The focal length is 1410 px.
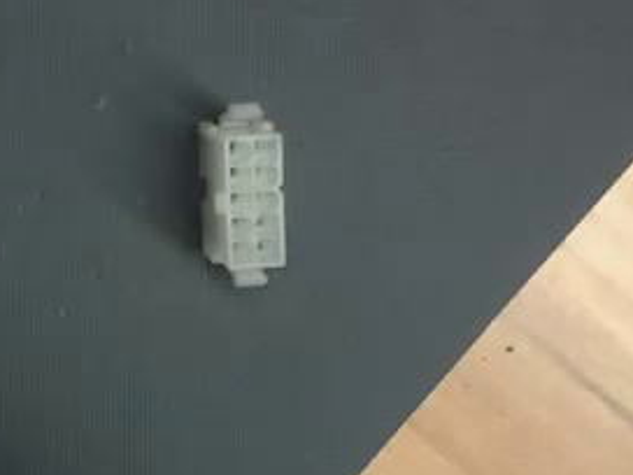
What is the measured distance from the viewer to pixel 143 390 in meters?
0.264

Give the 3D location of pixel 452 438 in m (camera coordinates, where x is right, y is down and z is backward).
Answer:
(0.027, 0.040, -0.280)

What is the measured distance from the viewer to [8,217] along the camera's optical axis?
0.834 ft

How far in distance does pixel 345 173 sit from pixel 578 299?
53 mm

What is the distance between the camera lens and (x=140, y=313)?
0.859 ft

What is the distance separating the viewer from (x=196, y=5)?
25.7 cm

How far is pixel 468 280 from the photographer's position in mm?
275

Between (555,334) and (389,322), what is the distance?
3.4 centimetres

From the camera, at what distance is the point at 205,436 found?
26.8cm

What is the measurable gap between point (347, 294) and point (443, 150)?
0.105ft

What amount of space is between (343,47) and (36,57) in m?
0.056

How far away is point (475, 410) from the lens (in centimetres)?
28.0

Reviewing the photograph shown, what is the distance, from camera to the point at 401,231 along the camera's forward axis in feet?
0.888

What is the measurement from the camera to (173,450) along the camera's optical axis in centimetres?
26.7

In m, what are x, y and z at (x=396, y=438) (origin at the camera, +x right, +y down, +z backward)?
(0.016, 0.039, -0.278)

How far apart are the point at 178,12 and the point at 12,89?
0.033 metres

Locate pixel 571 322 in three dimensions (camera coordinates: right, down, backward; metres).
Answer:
(0.049, 0.017, -0.282)

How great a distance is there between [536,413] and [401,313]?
0.035 meters
